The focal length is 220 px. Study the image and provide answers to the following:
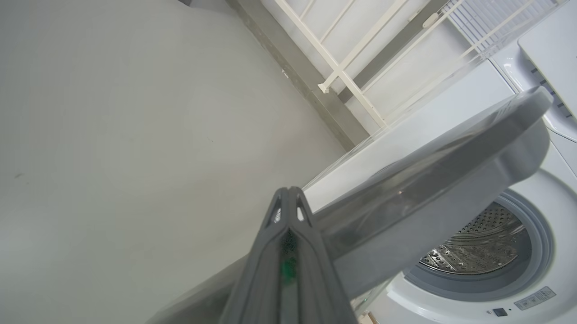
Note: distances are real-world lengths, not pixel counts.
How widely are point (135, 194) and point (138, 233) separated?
117mm

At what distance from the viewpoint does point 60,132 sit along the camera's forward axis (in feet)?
1.867

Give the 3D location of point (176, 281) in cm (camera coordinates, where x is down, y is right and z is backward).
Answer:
(29.0, -30.5, -58.4)

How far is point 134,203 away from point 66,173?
0.173m

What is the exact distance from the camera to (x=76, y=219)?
50.6 cm

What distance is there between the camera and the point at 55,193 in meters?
0.502

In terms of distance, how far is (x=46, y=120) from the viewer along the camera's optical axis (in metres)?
0.560

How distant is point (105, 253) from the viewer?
1.681 feet

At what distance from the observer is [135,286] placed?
518 millimetres

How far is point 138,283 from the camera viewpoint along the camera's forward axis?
0.525m

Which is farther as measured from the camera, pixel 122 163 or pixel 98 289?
pixel 122 163

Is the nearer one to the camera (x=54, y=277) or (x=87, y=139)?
(x=54, y=277)

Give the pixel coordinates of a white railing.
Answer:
(340,71)

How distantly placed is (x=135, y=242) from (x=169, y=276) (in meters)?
0.126

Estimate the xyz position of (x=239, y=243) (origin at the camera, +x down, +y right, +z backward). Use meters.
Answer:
(0.230, -0.165, -0.717)

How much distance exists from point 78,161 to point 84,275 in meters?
0.299

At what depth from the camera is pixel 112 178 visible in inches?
23.78
